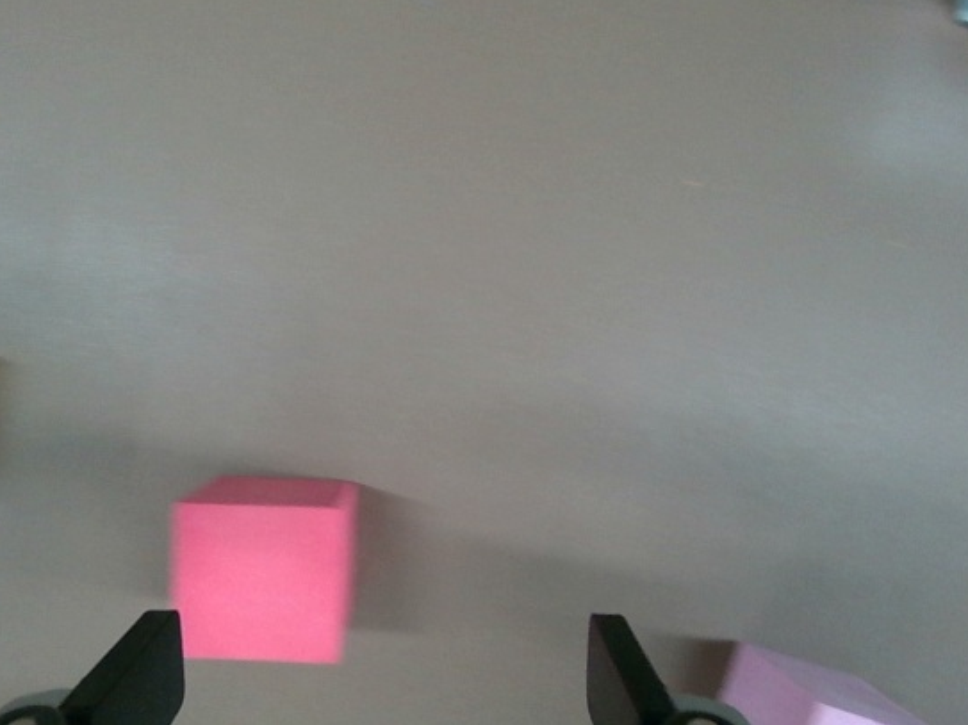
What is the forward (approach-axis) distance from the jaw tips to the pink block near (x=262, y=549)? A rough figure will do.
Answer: I'd say 4 in.
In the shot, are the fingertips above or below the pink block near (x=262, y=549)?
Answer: In the shot, the fingertips are below the pink block near (x=262, y=549).
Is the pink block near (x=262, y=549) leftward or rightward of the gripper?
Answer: Easy: left.
